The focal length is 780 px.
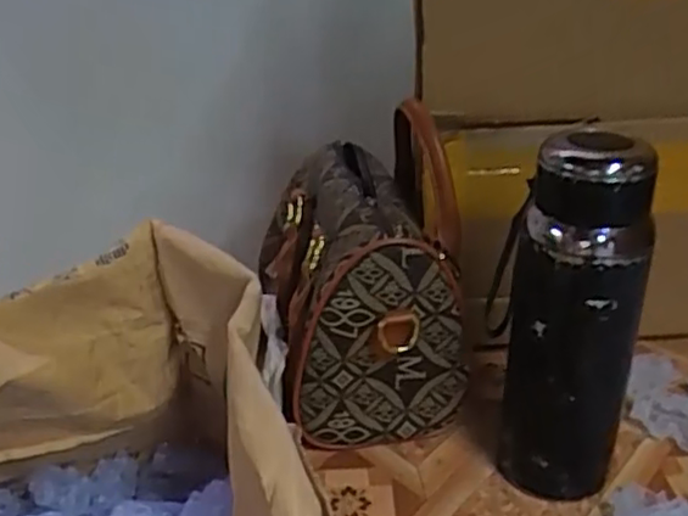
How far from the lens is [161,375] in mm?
731

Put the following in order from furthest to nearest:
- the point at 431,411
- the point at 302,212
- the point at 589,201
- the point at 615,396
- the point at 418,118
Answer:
1. the point at 302,212
2. the point at 418,118
3. the point at 431,411
4. the point at 615,396
5. the point at 589,201

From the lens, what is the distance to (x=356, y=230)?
0.529 metres

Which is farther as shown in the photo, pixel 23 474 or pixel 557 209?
pixel 23 474

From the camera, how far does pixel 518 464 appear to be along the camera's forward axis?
51.4 centimetres

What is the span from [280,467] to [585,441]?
0.627ft

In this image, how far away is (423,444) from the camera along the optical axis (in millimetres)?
557

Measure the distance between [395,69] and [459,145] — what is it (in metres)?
0.452

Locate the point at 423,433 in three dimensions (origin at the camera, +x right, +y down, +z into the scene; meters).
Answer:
(0.056, 0.125, 0.556)

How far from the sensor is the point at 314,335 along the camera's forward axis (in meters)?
0.517

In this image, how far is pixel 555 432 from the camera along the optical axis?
1.591ft

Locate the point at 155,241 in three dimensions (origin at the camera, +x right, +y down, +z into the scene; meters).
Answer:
(-0.162, -0.014, 0.676)

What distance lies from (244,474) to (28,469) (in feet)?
1.211

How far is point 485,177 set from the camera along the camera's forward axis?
2.013 feet

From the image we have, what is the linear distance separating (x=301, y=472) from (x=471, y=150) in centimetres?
28.8

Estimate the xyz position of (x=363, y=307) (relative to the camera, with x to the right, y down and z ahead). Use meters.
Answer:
(0.013, 0.032, 0.507)

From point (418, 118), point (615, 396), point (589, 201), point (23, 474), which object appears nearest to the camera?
point (589, 201)

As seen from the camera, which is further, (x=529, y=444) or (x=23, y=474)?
(x=23, y=474)

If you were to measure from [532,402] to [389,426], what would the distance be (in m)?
0.108

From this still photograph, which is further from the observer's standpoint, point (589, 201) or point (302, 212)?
point (302, 212)

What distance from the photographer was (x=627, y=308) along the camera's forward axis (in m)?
0.437

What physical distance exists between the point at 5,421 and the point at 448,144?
429 mm

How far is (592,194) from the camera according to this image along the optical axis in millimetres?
414
